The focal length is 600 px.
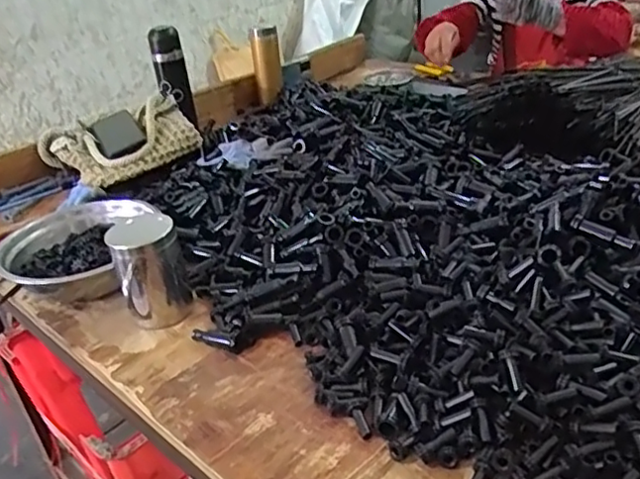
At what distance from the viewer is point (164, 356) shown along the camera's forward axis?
68.1 cm

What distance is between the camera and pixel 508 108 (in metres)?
0.982

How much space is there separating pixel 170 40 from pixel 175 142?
23.1 cm

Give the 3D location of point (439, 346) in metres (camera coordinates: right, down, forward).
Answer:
(0.117, 0.106, 0.593)

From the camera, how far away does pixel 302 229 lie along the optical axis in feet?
2.628

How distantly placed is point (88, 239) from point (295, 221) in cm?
30.1

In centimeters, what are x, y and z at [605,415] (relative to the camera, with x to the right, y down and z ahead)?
(23.8, 14.6, 50.2)

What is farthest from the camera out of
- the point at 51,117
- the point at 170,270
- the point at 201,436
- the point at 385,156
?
the point at 51,117

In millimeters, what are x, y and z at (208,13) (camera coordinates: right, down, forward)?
(-508, -1032, 2751)

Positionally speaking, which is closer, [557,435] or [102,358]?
[557,435]

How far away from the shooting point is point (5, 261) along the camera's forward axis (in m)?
0.806

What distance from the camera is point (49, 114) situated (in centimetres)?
249.2

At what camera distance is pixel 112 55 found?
8.407 ft

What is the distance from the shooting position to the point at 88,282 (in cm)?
77.0

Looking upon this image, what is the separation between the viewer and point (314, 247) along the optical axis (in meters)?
0.750

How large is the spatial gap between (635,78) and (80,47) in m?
2.148

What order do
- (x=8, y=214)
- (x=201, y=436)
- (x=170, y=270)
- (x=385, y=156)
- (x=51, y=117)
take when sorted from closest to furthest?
(x=201, y=436), (x=170, y=270), (x=385, y=156), (x=8, y=214), (x=51, y=117)

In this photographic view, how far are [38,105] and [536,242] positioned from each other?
2.303 m

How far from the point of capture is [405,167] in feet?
2.807

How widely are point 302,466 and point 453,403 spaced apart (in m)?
0.145

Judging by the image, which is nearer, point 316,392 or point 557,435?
point 557,435

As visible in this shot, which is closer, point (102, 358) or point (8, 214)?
point (102, 358)

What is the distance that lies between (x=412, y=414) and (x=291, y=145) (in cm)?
57.1
